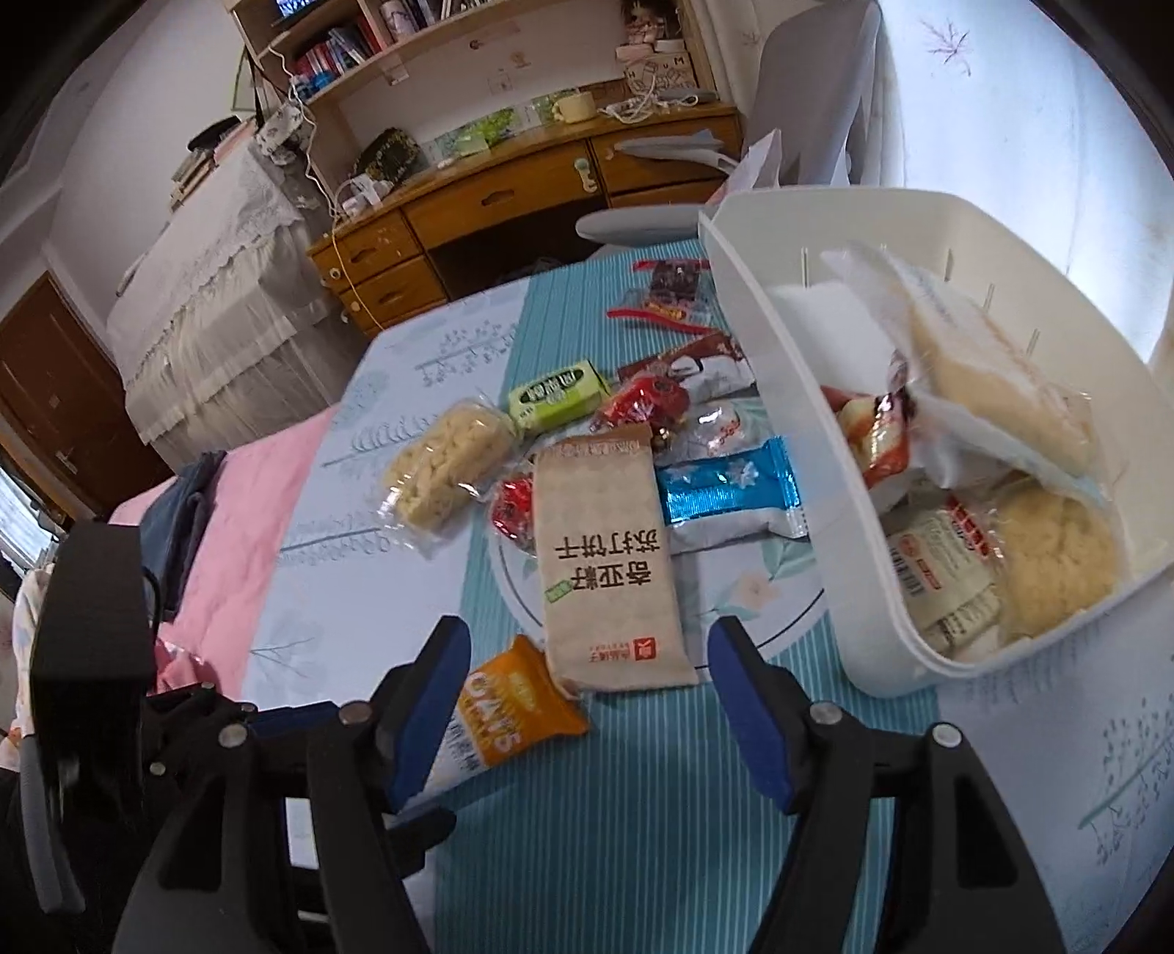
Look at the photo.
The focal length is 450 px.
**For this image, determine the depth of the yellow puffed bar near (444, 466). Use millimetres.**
It's 261 millimetres away.

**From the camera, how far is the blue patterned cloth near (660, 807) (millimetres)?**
Roughly 154 millimetres.

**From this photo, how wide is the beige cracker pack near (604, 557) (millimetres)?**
Close to 58 millimetres.

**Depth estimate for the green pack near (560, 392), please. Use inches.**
The camera is 11.2 inches from the green pack near (560, 392).

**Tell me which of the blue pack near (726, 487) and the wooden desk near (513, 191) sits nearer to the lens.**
The blue pack, I think.

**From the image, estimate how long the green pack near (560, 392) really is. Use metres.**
0.064 metres or so.

